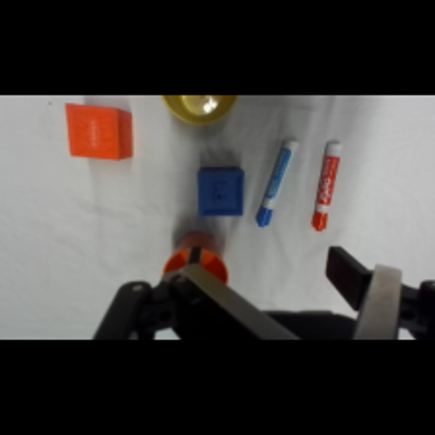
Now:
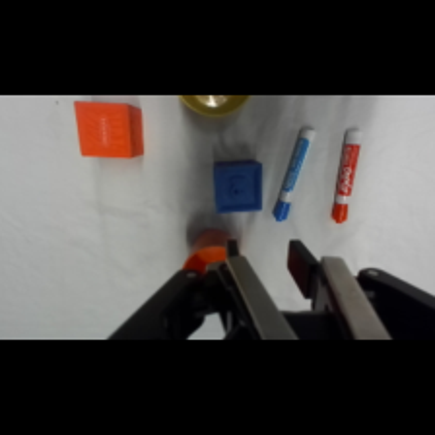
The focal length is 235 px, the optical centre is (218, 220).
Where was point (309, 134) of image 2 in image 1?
[292, 145]
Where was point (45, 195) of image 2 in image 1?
[35, 192]
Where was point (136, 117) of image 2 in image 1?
[126, 121]
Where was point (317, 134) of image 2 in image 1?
[299, 146]
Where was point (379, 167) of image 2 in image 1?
[358, 179]
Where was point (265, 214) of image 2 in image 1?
[247, 219]
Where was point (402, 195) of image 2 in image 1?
[380, 206]
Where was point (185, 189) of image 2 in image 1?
[172, 192]
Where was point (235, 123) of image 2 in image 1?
[222, 131]
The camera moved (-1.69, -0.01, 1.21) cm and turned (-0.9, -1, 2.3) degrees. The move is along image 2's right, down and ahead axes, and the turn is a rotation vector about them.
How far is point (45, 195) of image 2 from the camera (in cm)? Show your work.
Same point in image 1: (35, 192)
Lens distortion: small
With the camera's turn undone = (35, 192) rotated by (0.9, 1, -2.3) degrees = (40, 196)
Shift in x = 40 - 45 = -5 px, too small to triangulate
Estimated depth ~ 32.7 cm
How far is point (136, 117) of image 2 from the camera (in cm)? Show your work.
Same point in image 1: (126, 121)
Lens distortion: small
With the camera's turn undone = (126, 121) rotated by (0.9, 1, -2.3) degrees = (126, 121)
Shift in x = 126 - 136 = -10 px
Pixels from centre = 126 - 218 = -92 px
Depth = (focal length * move right - pixels from centre * move ahead) / shift = (235 * (-1.69) - (-92) * 1.21) / (-10) = (-397.15 - (-111.32)) / (-10) = -285.83 / (-10) = 28.6 cm
